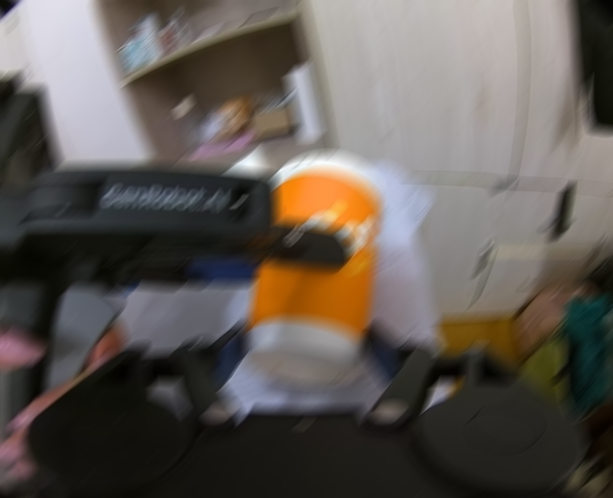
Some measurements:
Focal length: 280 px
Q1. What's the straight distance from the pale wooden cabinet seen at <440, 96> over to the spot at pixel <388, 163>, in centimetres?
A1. about 17.5cm

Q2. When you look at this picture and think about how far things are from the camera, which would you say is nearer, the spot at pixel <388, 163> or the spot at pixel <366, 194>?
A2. the spot at pixel <366, 194>

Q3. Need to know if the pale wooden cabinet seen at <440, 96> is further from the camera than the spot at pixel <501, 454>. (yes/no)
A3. yes

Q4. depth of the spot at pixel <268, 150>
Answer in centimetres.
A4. about 65.0cm

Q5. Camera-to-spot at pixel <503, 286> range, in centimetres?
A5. about 69.3cm

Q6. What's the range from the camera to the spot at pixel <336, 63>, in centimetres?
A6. about 39.9cm

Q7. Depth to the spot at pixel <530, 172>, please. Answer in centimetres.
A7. about 44.2cm

